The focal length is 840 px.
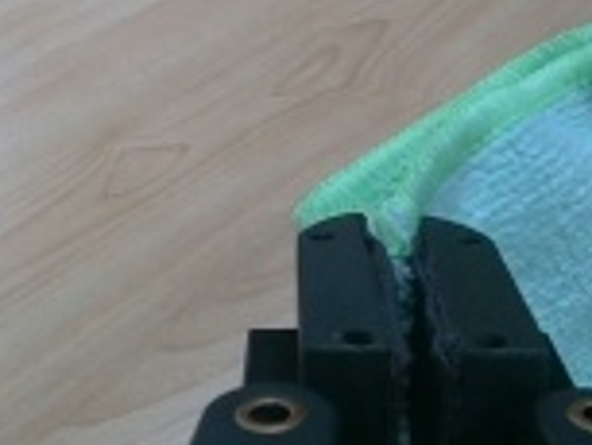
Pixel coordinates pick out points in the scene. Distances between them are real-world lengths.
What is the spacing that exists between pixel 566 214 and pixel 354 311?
63 millimetres

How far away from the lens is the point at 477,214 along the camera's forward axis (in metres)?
0.126

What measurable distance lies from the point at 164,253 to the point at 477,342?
160 mm

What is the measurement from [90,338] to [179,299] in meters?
0.025

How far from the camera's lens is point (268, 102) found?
10.96 inches

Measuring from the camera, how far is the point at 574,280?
137 millimetres

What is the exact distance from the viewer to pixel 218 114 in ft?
0.895

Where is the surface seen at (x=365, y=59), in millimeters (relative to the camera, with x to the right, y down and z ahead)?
(25, -56, 298)

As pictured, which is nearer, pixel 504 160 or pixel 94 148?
pixel 504 160

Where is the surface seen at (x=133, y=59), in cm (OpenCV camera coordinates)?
(-5.4, -5.4, 28.9)

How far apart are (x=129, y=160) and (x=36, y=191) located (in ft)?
0.094

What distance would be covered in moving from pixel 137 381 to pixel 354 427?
0.132 m

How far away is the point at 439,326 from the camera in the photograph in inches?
3.41

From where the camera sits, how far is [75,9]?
30.6 centimetres

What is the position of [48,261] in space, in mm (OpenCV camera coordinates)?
(-66, 11, 228)

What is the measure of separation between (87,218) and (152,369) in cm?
5.4

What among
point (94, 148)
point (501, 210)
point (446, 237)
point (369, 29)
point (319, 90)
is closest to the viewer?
point (446, 237)

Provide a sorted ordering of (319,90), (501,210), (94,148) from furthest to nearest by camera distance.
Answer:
(319,90) > (94,148) > (501,210)

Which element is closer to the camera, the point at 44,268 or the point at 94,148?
the point at 44,268

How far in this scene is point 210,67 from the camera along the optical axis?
0.289 meters

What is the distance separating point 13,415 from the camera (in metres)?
0.195

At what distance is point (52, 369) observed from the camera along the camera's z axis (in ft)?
0.672

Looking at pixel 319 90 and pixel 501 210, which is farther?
pixel 319 90
